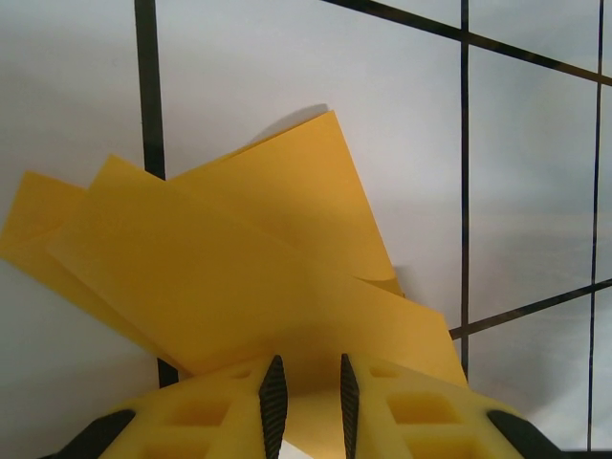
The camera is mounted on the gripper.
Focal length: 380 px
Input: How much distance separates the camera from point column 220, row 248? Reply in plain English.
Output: That's 8.3 cm.
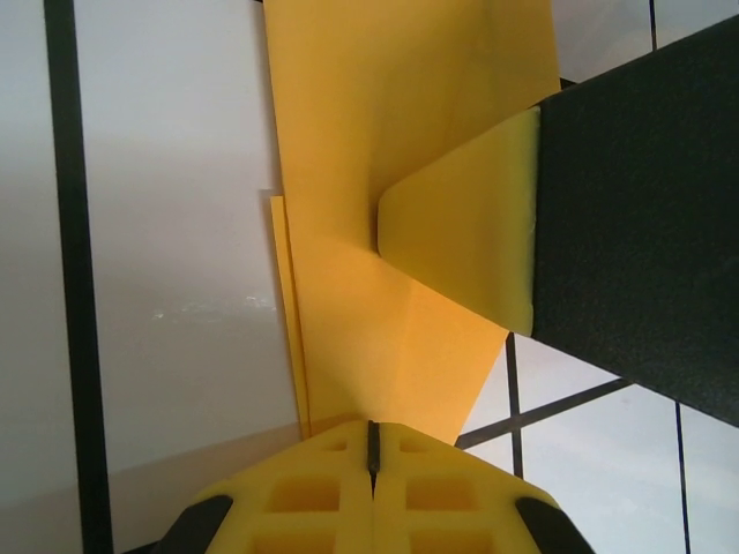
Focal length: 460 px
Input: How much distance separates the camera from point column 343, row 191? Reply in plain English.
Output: That's 9.6 cm.
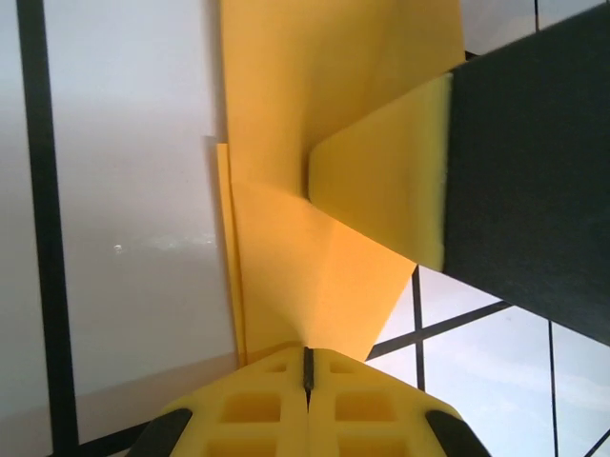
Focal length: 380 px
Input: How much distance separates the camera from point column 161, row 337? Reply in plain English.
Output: That's 7.8 cm.
